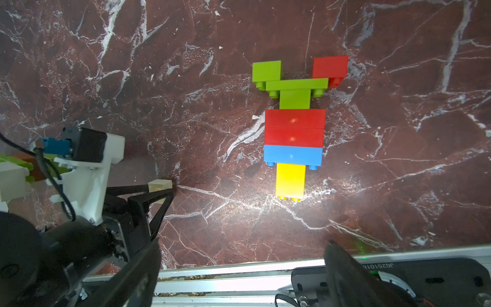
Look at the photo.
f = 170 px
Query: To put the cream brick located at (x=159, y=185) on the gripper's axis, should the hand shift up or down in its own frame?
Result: Down.
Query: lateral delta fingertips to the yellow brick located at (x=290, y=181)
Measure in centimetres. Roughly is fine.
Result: Right: 6 cm.
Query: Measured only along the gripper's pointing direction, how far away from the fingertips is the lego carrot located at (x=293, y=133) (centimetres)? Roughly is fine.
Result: About 12 cm.
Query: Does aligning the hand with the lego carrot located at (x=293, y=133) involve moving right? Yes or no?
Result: Yes.
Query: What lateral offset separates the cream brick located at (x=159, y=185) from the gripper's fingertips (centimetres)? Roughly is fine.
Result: Left: 14 cm.
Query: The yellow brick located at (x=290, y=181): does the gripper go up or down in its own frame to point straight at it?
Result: Down.
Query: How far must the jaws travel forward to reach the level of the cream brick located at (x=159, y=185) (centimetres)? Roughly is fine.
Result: About 16 cm.
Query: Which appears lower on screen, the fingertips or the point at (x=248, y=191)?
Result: The fingertips.
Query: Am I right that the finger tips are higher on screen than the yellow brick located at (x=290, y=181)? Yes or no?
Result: No.
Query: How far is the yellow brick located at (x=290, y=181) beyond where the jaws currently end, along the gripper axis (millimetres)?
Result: About 104 mm.
